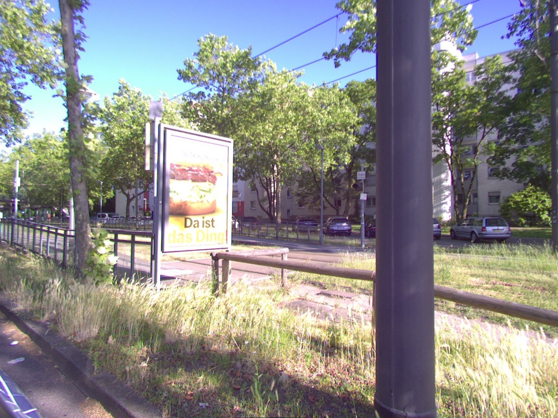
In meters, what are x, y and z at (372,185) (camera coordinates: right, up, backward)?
(12.44, 2.98, -46.18)

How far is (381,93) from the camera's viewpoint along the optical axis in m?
2.10

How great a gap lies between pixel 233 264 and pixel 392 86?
822cm

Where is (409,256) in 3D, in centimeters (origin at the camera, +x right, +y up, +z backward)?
(421, -148, -1125)

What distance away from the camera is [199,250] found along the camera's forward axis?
5805 mm

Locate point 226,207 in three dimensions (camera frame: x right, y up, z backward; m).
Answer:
(-0.94, 0.02, -6.17)

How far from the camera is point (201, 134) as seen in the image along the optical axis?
5835mm

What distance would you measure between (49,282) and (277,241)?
471 inches

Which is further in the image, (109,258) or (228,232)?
(228,232)

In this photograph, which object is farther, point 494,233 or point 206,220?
point 494,233

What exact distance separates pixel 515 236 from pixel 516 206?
37.7 feet

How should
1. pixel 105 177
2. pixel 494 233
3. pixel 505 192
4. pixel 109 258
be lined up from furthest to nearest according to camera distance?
pixel 105 177 → pixel 505 192 → pixel 494 233 → pixel 109 258

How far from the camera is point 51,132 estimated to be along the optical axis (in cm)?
4868

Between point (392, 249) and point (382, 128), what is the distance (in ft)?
41.6

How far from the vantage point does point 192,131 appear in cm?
572

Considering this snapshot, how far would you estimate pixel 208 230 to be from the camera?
591 centimetres

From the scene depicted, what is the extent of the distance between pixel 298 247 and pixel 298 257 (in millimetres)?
3803

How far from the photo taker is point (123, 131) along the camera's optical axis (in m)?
27.9

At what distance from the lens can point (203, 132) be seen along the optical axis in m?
5.90

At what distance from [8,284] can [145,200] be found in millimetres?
74500

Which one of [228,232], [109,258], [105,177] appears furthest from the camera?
[105,177]

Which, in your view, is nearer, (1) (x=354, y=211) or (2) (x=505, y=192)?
(2) (x=505, y=192)

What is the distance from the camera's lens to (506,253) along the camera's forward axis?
11.9 meters
